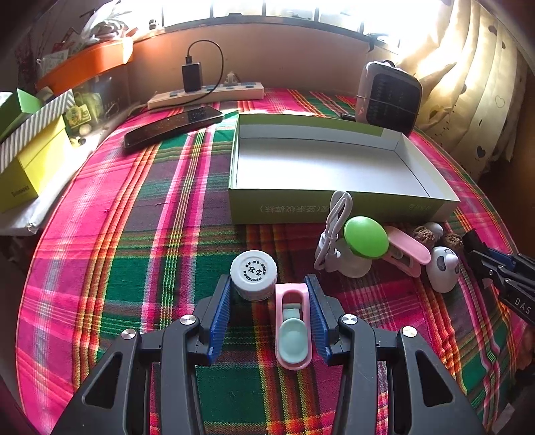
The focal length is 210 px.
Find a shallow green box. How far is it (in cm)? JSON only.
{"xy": [298, 204], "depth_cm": 14.4}
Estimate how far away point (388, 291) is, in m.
0.129
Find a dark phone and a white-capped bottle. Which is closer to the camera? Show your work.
Dark phone: pixel (174, 125), depth ≈ 25.7 cm
White-capped bottle: pixel (254, 274), depth ≈ 11.2 cm
Compare the depths: 11.2 < 25.7
Closer to the camera: white-capped bottle
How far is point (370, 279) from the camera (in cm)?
13.5
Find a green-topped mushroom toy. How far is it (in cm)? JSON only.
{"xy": [366, 237], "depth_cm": 12.2}
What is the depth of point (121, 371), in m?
0.042
